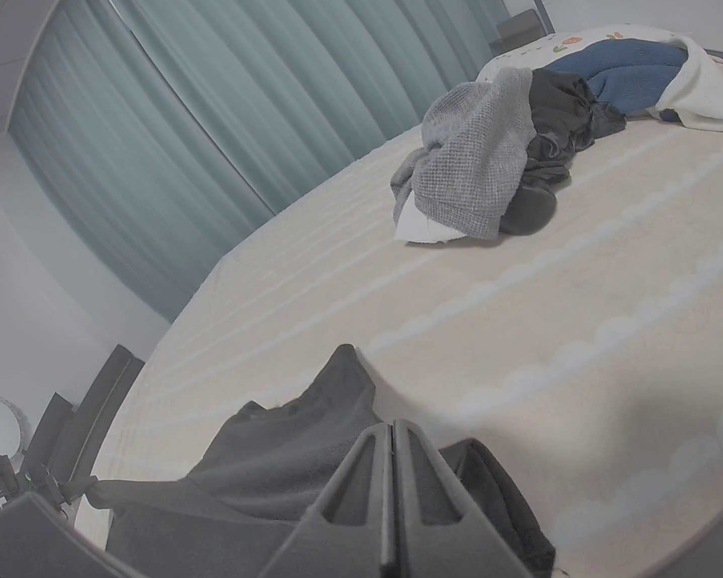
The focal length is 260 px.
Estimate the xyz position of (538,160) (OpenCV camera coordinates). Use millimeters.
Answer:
(167, -124, 200)

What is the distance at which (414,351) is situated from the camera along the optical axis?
0.18 meters

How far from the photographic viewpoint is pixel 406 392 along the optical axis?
0.16 m

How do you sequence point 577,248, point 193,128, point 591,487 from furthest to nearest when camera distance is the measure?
point 193,128 → point 577,248 → point 591,487

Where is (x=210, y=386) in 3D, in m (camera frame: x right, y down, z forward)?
(-0.232, 0.146, 0.355)

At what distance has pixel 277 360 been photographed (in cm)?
28.4

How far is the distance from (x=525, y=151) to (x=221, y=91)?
165.8cm

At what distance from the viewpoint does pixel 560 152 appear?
20.7cm

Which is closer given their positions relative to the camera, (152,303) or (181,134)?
(181,134)

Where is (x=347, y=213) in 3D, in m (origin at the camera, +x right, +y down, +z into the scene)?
(-0.030, -0.156, 0.528)

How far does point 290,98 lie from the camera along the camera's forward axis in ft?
3.85

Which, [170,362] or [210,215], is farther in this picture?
[210,215]

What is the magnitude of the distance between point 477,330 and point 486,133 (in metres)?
0.16

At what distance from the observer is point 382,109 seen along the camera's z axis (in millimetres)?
1194

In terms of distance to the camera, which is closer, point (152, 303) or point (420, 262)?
point (420, 262)

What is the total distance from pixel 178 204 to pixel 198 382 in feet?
5.69

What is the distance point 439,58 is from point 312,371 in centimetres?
156.3

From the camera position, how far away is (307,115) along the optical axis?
122.5 cm

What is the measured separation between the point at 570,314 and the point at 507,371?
5.4 centimetres

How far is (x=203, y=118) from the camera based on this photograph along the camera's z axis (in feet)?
4.06

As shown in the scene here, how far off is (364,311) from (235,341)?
273 millimetres

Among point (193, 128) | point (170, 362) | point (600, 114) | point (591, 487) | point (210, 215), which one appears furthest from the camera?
point (210, 215)

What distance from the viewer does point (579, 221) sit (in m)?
0.17
